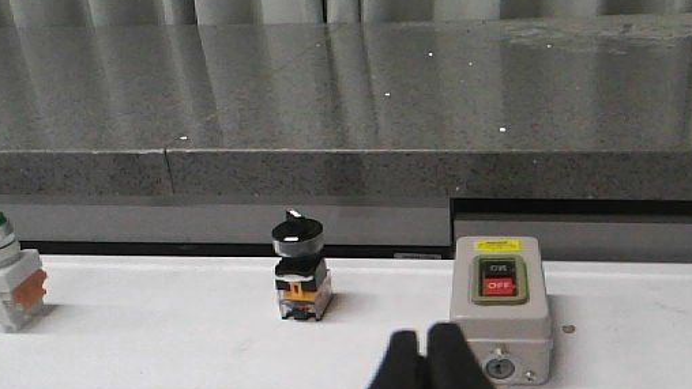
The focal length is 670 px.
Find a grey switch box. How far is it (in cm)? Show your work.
Position in the image: (501, 308)
Edge pixels: (450, 311), (549, 311)
Size in the image = 549 - 450 = 99 px
Physical size ≈ 5.6 cm
Distance from the camera = focal length · physical size / size in the image = 670 · 5.6 / 99 = 37.9 cm
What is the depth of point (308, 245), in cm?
44.7
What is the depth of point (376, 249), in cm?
55.2
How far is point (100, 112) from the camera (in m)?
0.625
